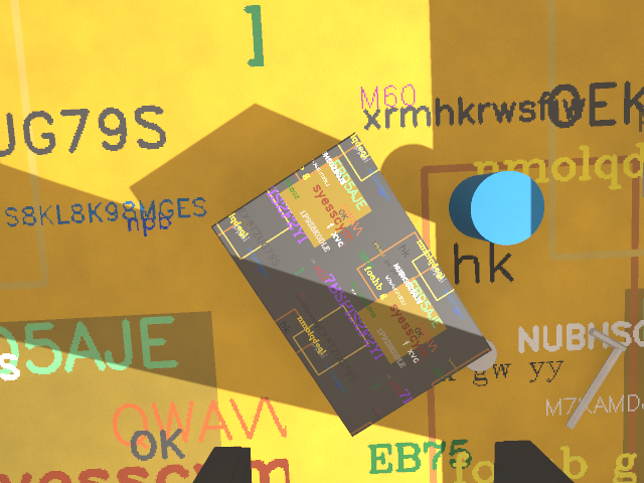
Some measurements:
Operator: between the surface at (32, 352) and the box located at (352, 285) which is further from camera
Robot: the surface at (32, 352)
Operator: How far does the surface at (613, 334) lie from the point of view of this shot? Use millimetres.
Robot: 240 mm
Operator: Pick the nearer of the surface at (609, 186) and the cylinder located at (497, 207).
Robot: the cylinder located at (497, 207)
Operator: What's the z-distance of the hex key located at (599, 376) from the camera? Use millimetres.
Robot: 239 mm
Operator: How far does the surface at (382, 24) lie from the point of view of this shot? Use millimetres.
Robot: 224 mm
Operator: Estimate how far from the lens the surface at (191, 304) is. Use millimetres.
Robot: 236 mm
